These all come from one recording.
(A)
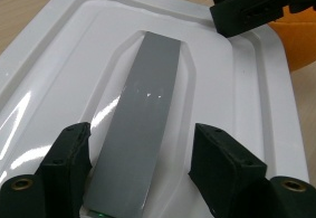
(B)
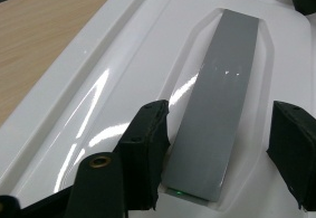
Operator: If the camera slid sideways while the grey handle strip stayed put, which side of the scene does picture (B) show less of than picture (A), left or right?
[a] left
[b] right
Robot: [b]
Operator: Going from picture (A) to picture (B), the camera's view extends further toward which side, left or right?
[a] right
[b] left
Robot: [b]
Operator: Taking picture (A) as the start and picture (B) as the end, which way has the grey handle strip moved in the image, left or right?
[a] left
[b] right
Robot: [b]
